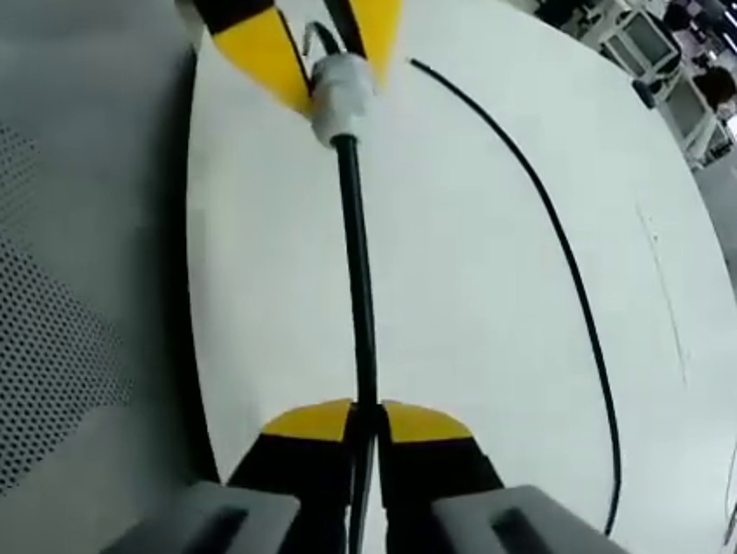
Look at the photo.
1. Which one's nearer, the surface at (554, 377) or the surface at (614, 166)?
The surface at (554, 377), I think.
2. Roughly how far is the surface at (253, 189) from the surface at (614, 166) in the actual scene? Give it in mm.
I get 505 millimetres.
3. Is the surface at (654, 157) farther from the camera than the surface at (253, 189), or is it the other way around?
The surface at (654, 157), by depth.
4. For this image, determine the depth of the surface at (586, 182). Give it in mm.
That's 387 millimetres.
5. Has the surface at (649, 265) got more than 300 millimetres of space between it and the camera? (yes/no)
Yes.
